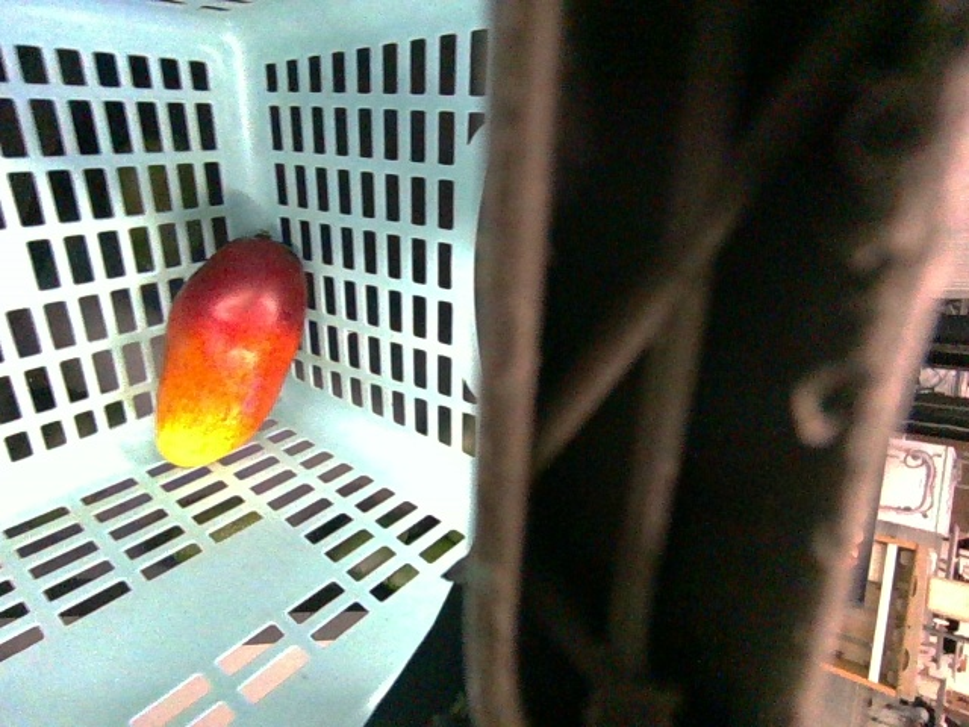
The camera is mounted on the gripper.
Query: Roughly how long would you say the mango is? Tell me briefly.
Result: 109 mm end to end.
